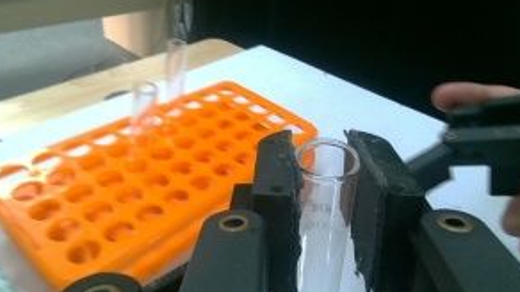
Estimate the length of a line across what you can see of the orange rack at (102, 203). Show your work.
Physical size ≈ 24.0 cm
Edge pixels: (16, 244), (316, 130)
Size in the image = sqrt((316 - 16)^2 + (244 - 130)^2) = 321 px
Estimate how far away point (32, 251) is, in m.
0.216
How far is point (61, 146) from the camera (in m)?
0.289
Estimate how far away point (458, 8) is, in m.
0.963
